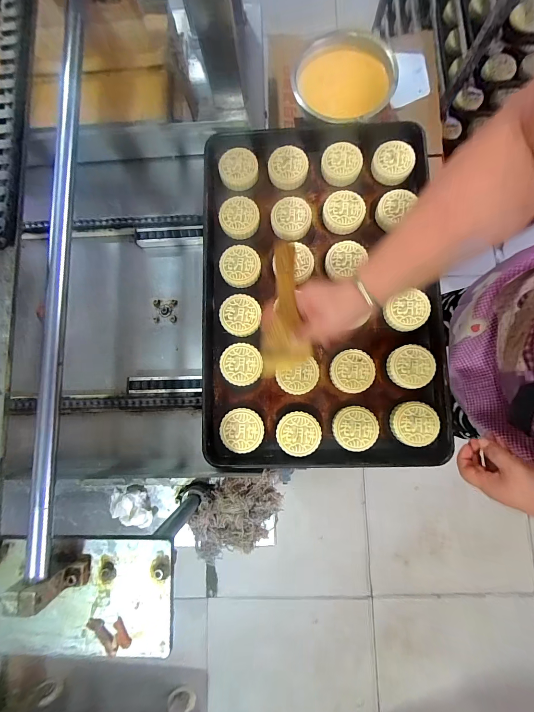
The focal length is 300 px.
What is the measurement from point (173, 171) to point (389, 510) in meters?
1.285

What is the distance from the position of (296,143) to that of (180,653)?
1.614 metres

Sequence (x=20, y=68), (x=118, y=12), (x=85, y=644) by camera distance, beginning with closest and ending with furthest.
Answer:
1. (x=85, y=644)
2. (x=20, y=68)
3. (x=118, y=12)

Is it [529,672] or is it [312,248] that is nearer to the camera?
[312,248]

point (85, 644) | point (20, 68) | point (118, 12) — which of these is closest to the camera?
point (85, 644)

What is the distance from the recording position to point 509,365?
0.455 m

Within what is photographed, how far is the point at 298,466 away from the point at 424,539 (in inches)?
38.97

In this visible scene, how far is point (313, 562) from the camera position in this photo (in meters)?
1.096

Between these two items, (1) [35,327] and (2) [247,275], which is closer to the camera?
(2) [247,275]

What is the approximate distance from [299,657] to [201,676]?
14.21 inches

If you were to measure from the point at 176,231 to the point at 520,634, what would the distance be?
171.6 centimetres

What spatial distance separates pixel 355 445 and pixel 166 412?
33.7cm

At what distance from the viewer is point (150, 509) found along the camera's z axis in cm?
52.9

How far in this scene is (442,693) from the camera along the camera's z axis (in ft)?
3.397

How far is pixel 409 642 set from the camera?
3.459 ft

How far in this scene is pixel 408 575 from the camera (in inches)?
43.52

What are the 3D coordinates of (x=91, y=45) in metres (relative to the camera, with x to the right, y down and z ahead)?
(-0.305, -0.541, 0.523)

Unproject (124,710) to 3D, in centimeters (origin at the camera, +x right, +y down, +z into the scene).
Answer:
(-45.8, 113.7, 96.3)

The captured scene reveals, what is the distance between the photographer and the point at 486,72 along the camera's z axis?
739 millimetres

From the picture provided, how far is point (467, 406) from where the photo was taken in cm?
61.5

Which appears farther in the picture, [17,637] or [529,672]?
[529,672]

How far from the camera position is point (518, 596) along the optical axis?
1.088m

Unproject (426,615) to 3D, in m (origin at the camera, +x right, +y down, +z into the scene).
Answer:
(0.577, 0.938, 1.084)
